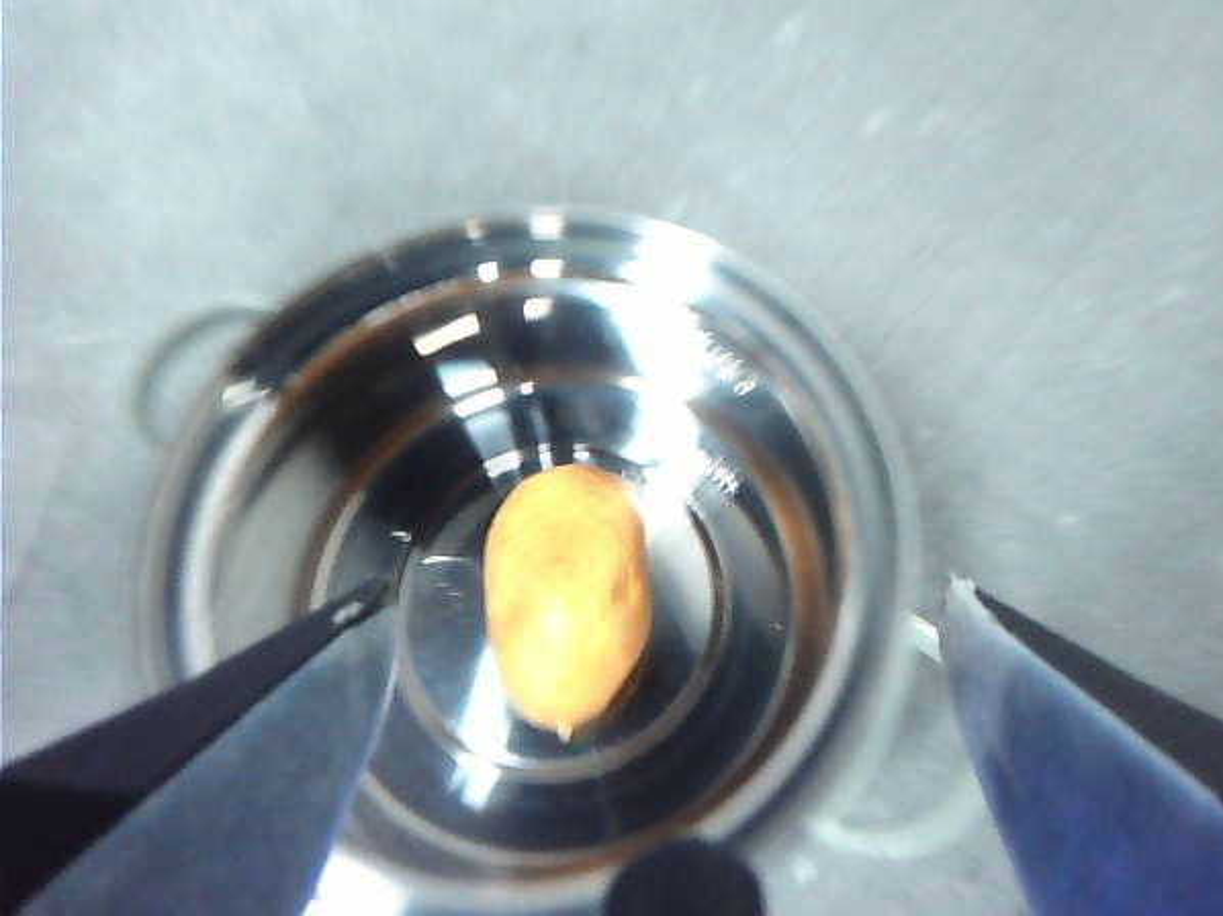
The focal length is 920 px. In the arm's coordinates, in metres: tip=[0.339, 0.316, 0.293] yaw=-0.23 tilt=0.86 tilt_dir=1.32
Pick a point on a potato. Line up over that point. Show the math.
Potato: pixel (565, 598)
Going straight down, the gripper lands at: (647, 797)
Offset right in the image ≈ -0.029 m
Offset up in the image ≈ 0.051 m
Image right, in the arm's axes = (cos(yaw), sin(yaw)) = (cos(-0.23), sin(-0.23)) = (0.974, -0.228)
Image up, in the arm's axes = (-sin(yaw), cos(yaw)) = (0.228, 0.974)
Move = offset right × image right + offset up × image up = -0.029 × (0.974, -0.228) + 0.051 × (0.228, 0.974) = (-0.017, 0.056) m
New position = tip + move = (0.339, 0.316) + (-0.017, 0.056) = (0.322, 0.372) m
Length of the move = √((-0.017)² + 0.056²) = 0.059 m
Lined up before moving (within 0.02 m)? 0.059 ≥ 0.02, so no
